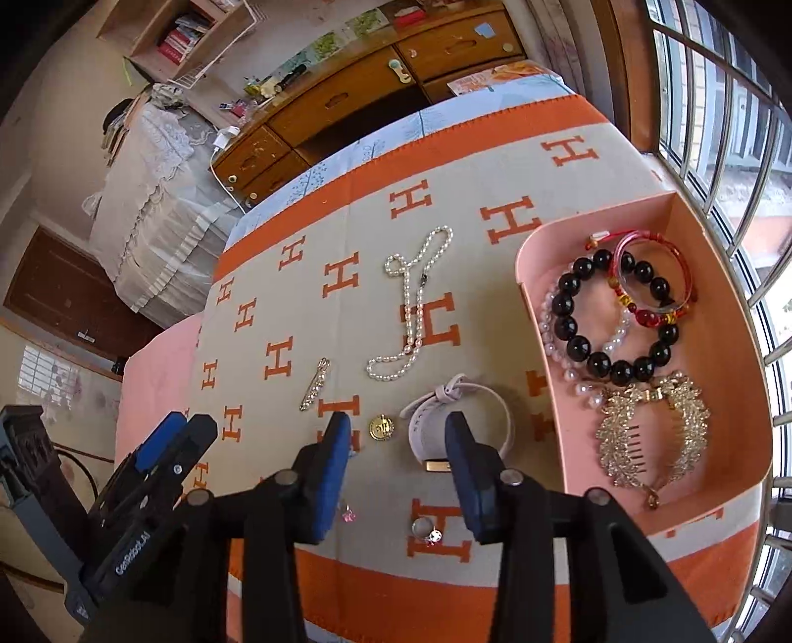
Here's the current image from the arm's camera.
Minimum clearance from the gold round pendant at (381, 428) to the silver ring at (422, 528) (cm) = 6.3
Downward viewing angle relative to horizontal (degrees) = 52
